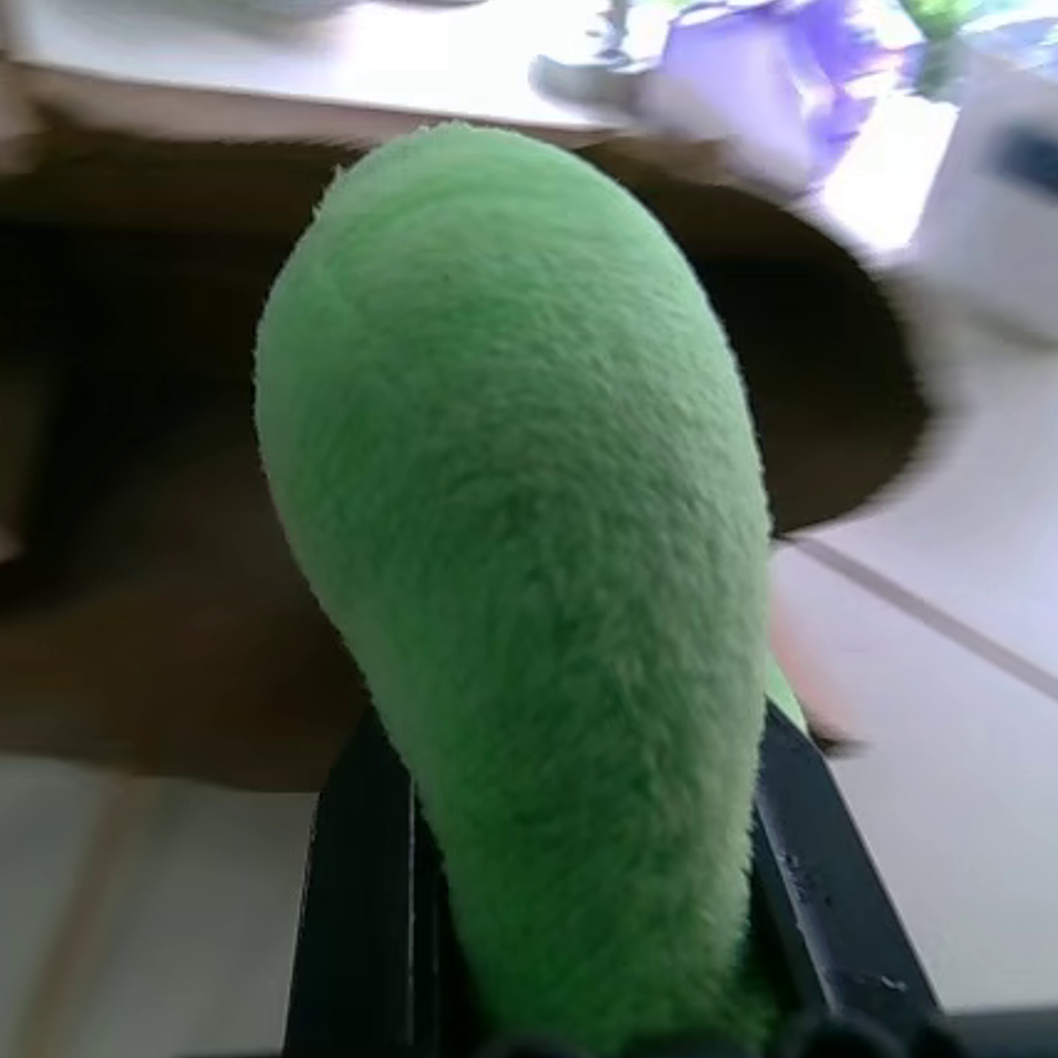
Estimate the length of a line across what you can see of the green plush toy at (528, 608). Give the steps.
Actual span ≈ 2.8 cm
Opposite edges: (362, 671), (766, 519)
Span in pixels = √((766 − 362)² + (671 − 519)²) = 432 px
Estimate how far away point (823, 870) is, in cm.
6.3
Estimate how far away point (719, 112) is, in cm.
44.0
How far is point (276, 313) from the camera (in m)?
0.07
